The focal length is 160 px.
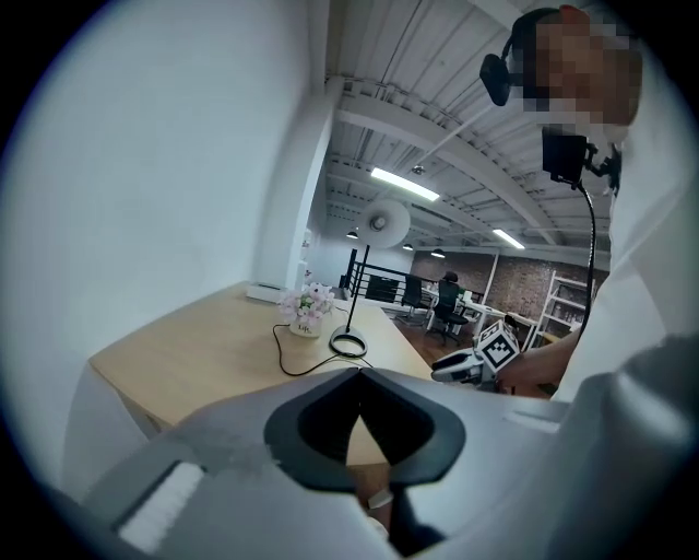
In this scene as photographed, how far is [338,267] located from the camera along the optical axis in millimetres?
4697

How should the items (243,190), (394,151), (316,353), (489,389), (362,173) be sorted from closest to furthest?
(489,389) < (316,353) < (243,190) < (394,151) < (362,173)

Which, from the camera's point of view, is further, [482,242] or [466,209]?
[482,242]

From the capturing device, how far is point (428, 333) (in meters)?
2.842

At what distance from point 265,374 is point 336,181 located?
4.388 meters

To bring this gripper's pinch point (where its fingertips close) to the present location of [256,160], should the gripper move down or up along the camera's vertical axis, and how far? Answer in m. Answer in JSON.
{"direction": "up", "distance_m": 0.786}

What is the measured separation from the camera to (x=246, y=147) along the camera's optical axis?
62.5 centimetres

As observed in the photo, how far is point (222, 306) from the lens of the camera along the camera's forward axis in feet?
1.903

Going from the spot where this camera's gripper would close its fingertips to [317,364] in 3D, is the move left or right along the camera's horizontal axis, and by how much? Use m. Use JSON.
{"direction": "left", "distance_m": 0.106}

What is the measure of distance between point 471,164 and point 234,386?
2856 millimetres

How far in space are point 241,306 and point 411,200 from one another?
4.027m

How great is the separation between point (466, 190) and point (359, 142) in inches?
88.65

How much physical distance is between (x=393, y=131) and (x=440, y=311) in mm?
2763

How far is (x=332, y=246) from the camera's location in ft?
15.182

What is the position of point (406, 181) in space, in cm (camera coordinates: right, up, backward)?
(83.4, 153.5, -218.1)

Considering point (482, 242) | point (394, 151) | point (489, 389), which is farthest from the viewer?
point (482, 242)

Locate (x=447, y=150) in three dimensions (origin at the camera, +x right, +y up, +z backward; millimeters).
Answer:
(1167, 1617, -1518)

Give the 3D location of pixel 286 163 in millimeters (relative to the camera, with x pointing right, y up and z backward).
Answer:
(-549, 1019, -1173)

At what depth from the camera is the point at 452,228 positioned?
443.8 centimetres

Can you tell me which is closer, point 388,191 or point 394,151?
point 394,151

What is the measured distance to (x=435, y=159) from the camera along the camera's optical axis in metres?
2.140

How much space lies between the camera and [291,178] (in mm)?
1214

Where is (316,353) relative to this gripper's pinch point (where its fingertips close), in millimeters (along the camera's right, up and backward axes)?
(-119, -172, -385)

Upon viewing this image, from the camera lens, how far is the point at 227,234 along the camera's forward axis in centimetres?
72.6

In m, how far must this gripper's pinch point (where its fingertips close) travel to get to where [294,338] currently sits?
0.499

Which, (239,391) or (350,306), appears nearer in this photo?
(239,391)

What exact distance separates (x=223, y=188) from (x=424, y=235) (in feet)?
17.065
